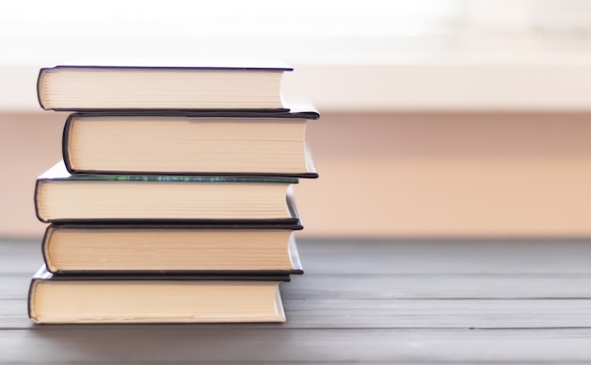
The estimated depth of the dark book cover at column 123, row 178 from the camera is 0.517 m.
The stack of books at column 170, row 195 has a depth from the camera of 0.519 m.
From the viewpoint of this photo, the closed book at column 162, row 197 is 0.519 m away.
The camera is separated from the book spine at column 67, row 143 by 0.515 m.
